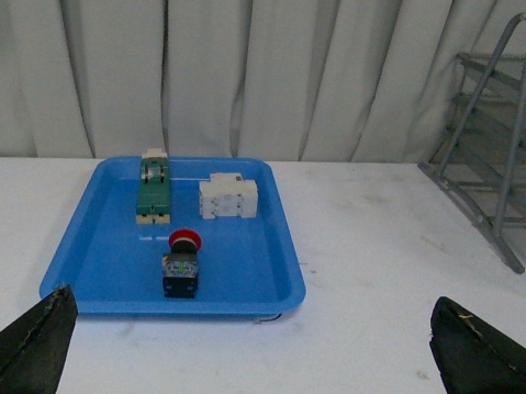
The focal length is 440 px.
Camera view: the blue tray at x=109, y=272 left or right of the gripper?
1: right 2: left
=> 2
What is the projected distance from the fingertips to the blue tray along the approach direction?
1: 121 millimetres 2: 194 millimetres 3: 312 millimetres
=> 3
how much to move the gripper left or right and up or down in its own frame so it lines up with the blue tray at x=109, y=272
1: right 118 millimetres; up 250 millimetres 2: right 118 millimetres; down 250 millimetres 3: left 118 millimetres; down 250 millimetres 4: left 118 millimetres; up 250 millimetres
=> 3
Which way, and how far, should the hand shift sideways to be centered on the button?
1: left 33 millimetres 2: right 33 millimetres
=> 1
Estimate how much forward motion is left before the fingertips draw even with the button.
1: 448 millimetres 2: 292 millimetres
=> 2
